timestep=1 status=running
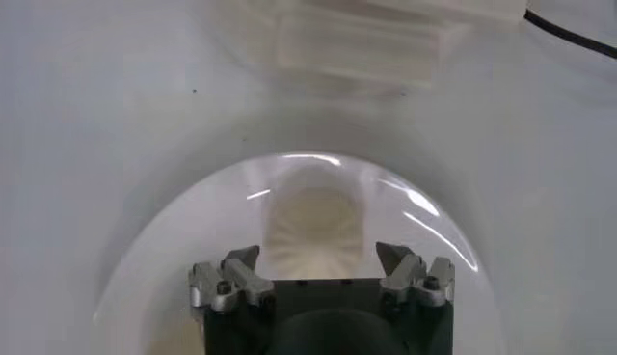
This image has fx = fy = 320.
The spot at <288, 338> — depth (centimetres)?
I'd estimate 12.4 centimeters.
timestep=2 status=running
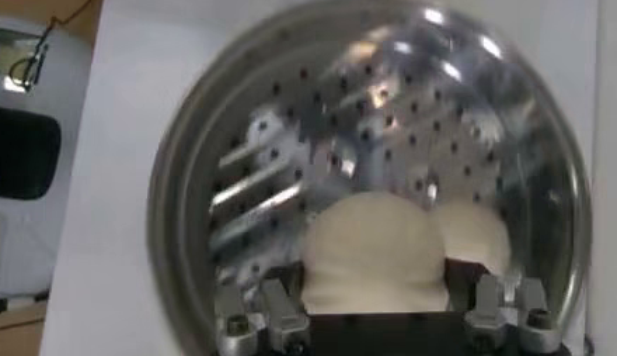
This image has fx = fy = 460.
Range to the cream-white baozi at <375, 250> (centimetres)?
Depth: 23.0 centimeters.
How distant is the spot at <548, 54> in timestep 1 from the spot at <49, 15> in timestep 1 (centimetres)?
It comes to 47.1 centimeters.
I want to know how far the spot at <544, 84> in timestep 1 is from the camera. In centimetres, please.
It's roughly 32.0 centimeters from the lens.
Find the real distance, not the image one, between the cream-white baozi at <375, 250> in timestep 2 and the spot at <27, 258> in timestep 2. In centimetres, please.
Straight line: 95.9 centimeters.
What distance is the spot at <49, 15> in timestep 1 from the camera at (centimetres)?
That's 26.8 centimeters.
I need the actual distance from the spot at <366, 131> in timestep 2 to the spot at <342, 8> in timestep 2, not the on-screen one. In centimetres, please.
Best guess: 10.2 centimeters.
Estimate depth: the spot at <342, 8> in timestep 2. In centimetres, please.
Maybe 31.0 centimeters.
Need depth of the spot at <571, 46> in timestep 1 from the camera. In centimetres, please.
That's 32.9 centimeters.
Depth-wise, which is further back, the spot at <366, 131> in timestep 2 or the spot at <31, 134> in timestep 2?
It's the spot at <31, 134> in timestep 2.
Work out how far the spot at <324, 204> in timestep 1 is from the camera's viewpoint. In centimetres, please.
That's 25.9 centimeters.
